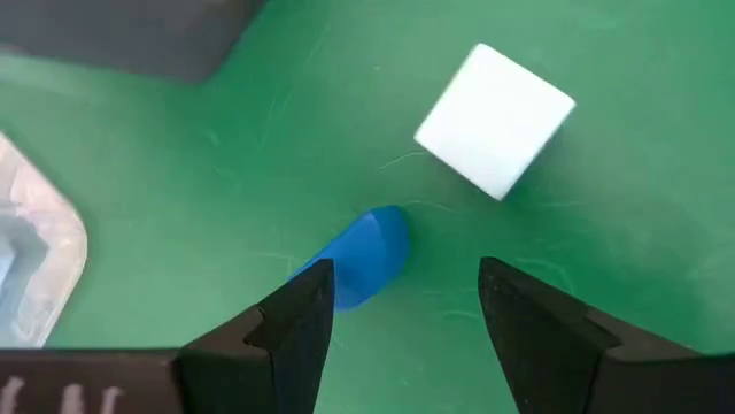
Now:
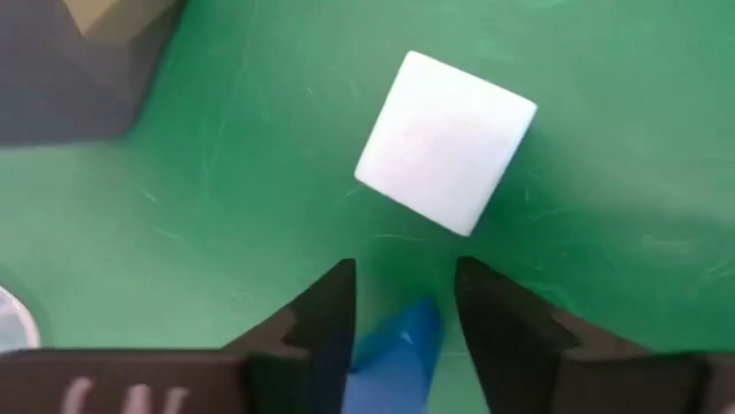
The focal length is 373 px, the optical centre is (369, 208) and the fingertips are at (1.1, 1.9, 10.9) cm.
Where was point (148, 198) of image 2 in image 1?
[212, 140]
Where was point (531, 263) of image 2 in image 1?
[543, 243]
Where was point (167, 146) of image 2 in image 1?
[239, 98]
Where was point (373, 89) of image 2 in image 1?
[436, 74]
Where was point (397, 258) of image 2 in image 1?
[426, 221]
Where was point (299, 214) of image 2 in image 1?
[348, 171]
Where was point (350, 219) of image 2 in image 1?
[391, 182]
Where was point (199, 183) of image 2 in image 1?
[262, 132]
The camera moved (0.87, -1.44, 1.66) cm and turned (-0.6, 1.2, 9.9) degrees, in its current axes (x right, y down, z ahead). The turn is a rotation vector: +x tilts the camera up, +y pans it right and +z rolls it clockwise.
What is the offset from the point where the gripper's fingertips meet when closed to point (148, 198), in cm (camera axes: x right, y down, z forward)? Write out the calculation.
In image 1: (212, 140)
Lens distortion: small
With the camera's turn undone = (212, 140) rotated by (0.6, -1.2, -9.9) degrees = (193, 164)
Disparity in x = 193 - 148 = 45 px
Pixels from centre = 193 - 369 = -176 px
Depth = (focal length * move right - pixels from centre * move ahead) / disparity = (373 * 0.87 - (-176) * 1.66) / 45 = (324.51 - (-292.16)) / 45 = 616.67 / 45 = 13.7 cm
Right of the camera = (x - centre x) * depth / focal length = (148 - 369) * 13.7 / 373 = -8.1 cm
Down from the camera = (y - centre y) * depth / focal length = (198 - 208) * 13.7 / 373 = -0.4 cm
From the fingertips = (right, down, depth) - fingertips = (-8.1, -0.4, 13.7) - (1.1, 1.9, 10.9) = (-9.2, -2.3, 2.8) cm
Between the fingers? no
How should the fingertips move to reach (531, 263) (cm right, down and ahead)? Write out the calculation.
In image 1: (543, 243)
Lens distortion: small
With the camera's turn undone = (543, 243) rotated by (0.6, -1.2, -9.9) degrees = (537, 209)
Disparity in y = 209 - 263 = -54 px
Pixels from centre = 209 - 208 = 1 px
Depth = (focal length * move down - pixels from centre * move ahead) / disparity = (373 * (-1.44) - 1 * 1.66) / (-54) = (-537.12 - 1.66) / (-54) = -538.78 / (-54) = 10.0 cm
Right of the camera = (x - centre x) * depth / focal length = (531 - 369) * 10.0 / 373 = 4.3 cm
Down from the camera = (y - centre y) * depth / focal length = (263 - 208) * 10.0 / 373 = 1.5 cm
From the fingertips = (right, down, depth) - fingertips = (4.3, 1.5, 10.0) - (1.1, 1.9, 10.9) = (3.2, -0.4, -0.9) cm
Between the fingers? maybe
